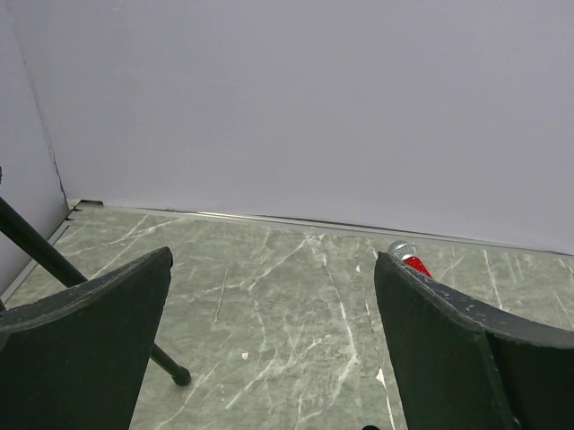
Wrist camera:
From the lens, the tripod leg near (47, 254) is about 23 cm away.
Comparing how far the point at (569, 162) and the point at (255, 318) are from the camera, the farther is the point at (569, 162).
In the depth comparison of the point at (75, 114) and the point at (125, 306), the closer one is the point at (125, 306).
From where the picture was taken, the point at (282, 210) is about 70 cm away.
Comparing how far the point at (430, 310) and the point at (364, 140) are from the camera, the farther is the point at (364, 140).
